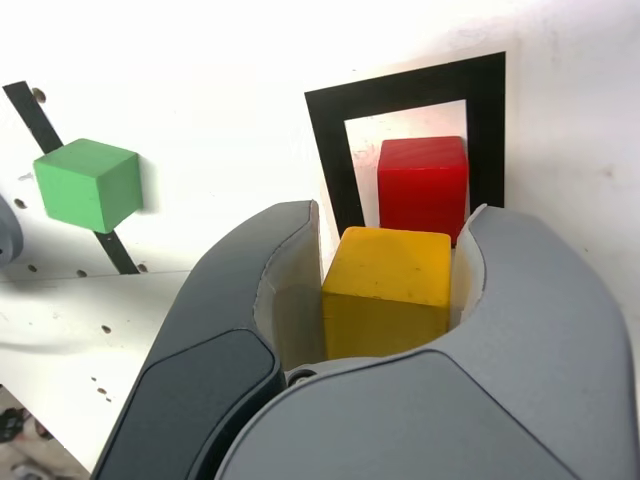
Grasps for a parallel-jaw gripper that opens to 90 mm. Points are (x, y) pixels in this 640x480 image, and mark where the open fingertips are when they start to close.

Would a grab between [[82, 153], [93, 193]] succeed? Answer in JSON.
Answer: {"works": false, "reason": "too_narrow"}

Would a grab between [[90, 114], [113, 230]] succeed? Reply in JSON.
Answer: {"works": true}

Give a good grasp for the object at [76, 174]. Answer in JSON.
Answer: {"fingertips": [[54, 146], [147, 170]]}

